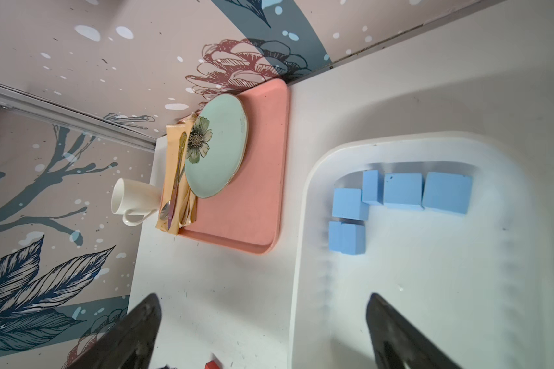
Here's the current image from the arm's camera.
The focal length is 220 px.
- the white tub located at (305,223) offset from the fingertips along pointing direction (cm): 12.1
- the white tub located at (305,223) left/right of gripper: right
